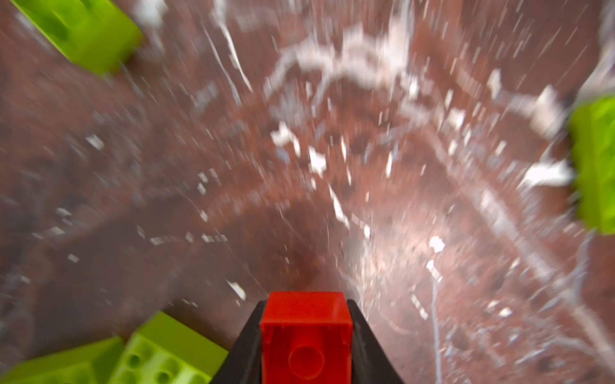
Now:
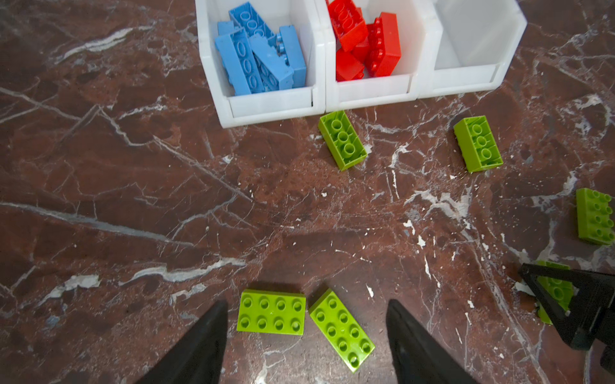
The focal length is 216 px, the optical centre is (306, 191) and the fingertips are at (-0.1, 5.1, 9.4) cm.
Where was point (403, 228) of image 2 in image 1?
[277, 149]
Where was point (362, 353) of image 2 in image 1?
out of view
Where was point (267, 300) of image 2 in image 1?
out of view
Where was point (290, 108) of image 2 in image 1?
out of view
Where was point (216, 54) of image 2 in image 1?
out of view
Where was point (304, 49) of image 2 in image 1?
out of view
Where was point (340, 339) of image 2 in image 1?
out of view
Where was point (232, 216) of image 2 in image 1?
out of view
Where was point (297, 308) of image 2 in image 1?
out of view
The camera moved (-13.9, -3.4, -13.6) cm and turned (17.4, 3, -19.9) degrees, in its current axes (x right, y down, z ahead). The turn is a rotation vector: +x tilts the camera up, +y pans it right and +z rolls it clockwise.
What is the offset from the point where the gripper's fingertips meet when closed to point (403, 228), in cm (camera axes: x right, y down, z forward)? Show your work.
Match in image 1: (277, 149)
Lens distortion: small
With the camera's turn undone = (277, 149) rotated by (-17.4, -3, 19.9) degrees = (271, 205)
Disparity in x = 271 − 403 = -132 px
Pixels from centre = 271 − 306 = -35 px
Depth = (focal length × move right − pixels from centre × move ahead) / disparity = (216 × (-13.9) − (-35) × (-13.6)) / (-132) = (-3002.4 − 476) / (-132) = -3478.4 / (-132) = 26.4 cm
Right of the camera ≈ 11.9 cm
Down from the camera ≈ 4.3 cm
From the fingertips = (right, down, depth) − fingertips = (11.9, 4.3, 26.4) − (-0.1, 5.1, 9.4) = (12.0, -0.8, 17.0) cm
Is that point where the fingertips would close? no
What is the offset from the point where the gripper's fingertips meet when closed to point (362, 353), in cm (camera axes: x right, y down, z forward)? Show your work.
Match in image 1: out of view, so can't triangulate
Depth by eye ≈ 20.5 cm
Right of the camera ≈ 5.3 cm
Down from the camera ≈ 14.4 cm
From the fingertips = (right, down, depth) − fingertips = (5.3, 14.4, 20.5) − (-0.1, 5.1, 9.4) = (5.4, 9.3, 11.1) cm
Is that point where the fingertips would close? no
